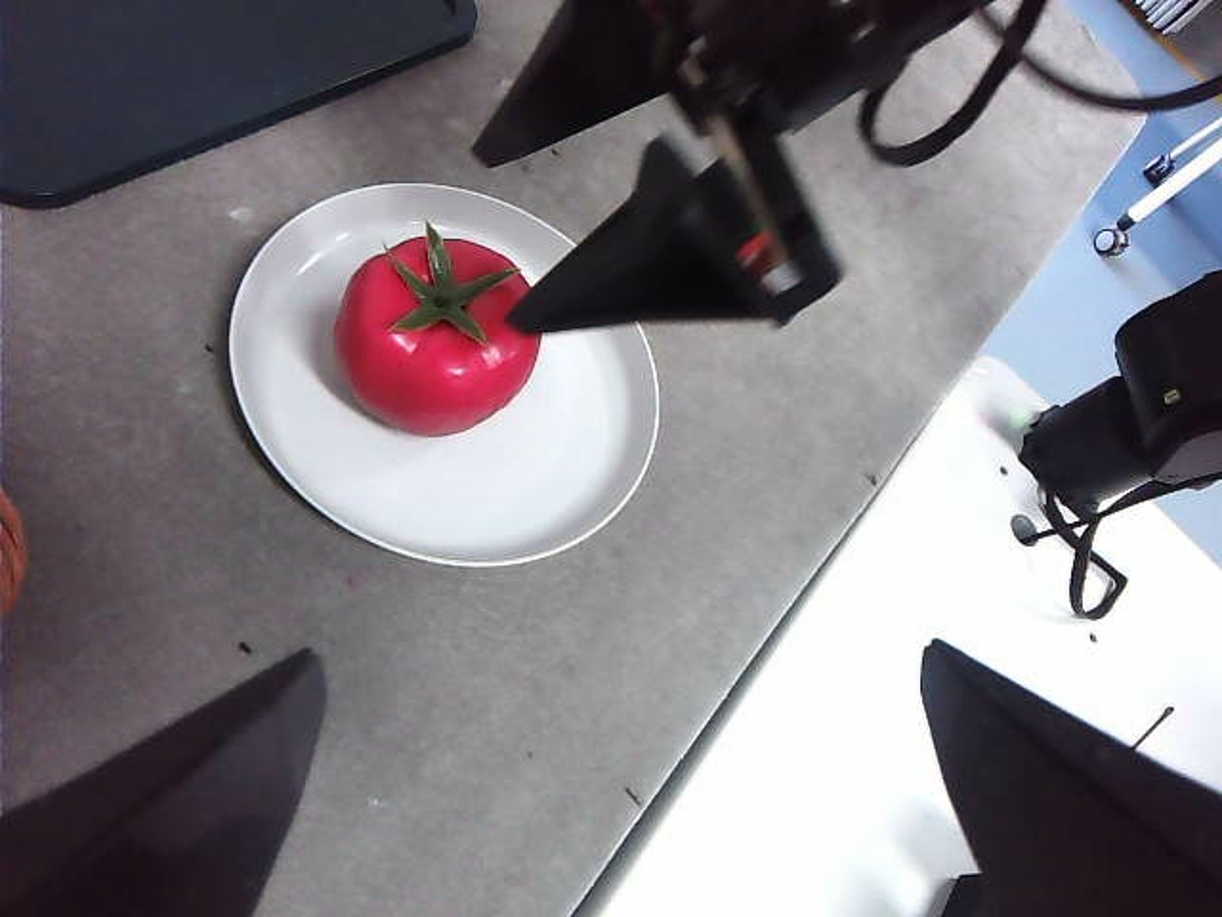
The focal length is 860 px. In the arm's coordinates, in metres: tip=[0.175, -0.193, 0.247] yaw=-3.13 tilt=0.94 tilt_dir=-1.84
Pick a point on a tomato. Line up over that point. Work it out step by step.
Tomato: at (434, 362)
Where the gripper would land: (398, 852)
Gap right in the picture ≈ -0.017 m, ignoring height (the point only appears right of the landing spot because of the viewpoint)
Gap up in the picture ≈ 0.163 m
Picture right, in the arm's axes = (cos(yaw), sin(yaw)) = (cos(-3.13), sin(-3.13)) = (-1.000, -0.012)
Picture up, in the arm's axes = (-sin(yaw), cos(yaw)) = (0.012, -1.000)
Move = gap right × picture right + gap up × picture up = -0.017 × (-1.000, -0.012) + 0.163 × (0.012, -1.000) = (0.019, -0.163) m
Target = tip + move = (0.175, -0.193) + (0.019, -0.163) = (0.194, -0.356) m
Length of the move = √(0.019² + (-0.163)²) = 0.164 m
Lined up before the move (within 0.02 m)? 0.164 ≥ 0.02, so no
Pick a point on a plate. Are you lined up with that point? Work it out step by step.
Plate: at (516, 488)
Where the gripper would land: (398, 852)
Gap right in the picture ≈ 0.031 m
Gap up in the picture ≈ 0.146 m
Picture right, in the arm's axes = (cos(yaw), sin(yaw)) = (cos(-3.13), sin(-3.13)) = (-1.000, -0.012)
Picture up, in the arm's axes = (-sin(yaw), cos(yaw)) = (0.012, -1.000)
Move = gap right × picture right + gap up × picture up = 0.031 × (-1.000, -0.012) + 0.146 × (0.012, -1.000) = (-0.029, -0.146) m
Target = tip + move = (0.175, -0.193) + (-0.029, -0.146) = (0.146, -0.339) m
Length of the move = √((-0.029)² + (-0.146)²) = 0.149 m
Lined up (within 0.02 m)? 0.149 ≥ 0.02, so no
